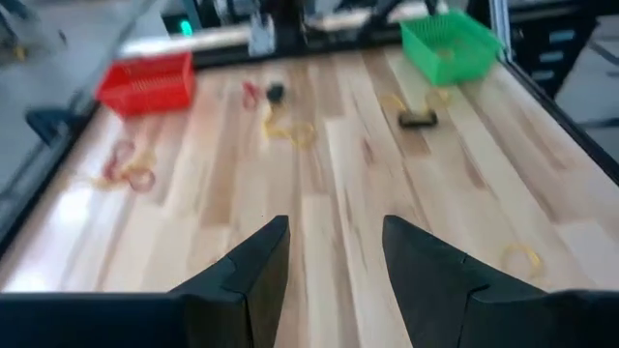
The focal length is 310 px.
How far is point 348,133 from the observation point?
0.459 metres

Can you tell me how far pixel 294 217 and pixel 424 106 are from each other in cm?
27.1

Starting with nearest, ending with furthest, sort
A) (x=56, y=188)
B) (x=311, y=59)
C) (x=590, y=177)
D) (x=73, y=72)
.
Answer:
(x=590, y=177)
(x=56, y=188)
(x=311, y=59)
(x=73, y=72)

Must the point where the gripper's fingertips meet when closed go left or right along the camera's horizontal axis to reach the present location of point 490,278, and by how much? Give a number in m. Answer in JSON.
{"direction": "right", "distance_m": 0.027}

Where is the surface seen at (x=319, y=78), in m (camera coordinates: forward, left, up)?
(0.566, -0.015, 0.177)

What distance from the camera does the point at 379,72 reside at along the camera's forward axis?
0.557 metres

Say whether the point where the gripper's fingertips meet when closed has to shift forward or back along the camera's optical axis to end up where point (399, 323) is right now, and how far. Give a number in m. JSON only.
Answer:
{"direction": "forward", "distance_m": 0.172}

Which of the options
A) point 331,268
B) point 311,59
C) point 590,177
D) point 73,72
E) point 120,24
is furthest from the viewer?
point 120,24

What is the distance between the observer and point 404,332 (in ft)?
0.907

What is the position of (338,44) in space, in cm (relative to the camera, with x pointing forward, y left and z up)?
(61.1, -5.4, 25.8)

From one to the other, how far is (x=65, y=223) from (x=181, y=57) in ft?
1.144

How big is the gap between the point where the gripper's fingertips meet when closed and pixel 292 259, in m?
0.238

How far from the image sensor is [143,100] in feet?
1.709

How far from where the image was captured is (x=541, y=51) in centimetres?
62.6

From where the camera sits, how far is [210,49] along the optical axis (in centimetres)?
65.6

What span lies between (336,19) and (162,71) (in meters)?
0.382

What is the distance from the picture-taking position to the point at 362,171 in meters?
0.407

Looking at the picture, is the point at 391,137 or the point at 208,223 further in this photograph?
the point at 391,137

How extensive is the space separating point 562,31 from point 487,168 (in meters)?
0.439

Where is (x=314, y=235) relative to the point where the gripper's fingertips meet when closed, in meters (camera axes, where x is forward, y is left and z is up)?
(0.242, 0.006, -0.047)

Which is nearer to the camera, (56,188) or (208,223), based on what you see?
(208,223)

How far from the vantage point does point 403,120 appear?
0.453 meters

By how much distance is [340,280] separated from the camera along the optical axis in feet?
1.031

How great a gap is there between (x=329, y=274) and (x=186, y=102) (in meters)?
0.396

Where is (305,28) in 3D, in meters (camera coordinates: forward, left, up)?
(0.627, 0.013, 0.298)

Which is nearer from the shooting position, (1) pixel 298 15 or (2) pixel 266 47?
(1) pixel 298 15

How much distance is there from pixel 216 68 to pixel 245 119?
0.193 metres
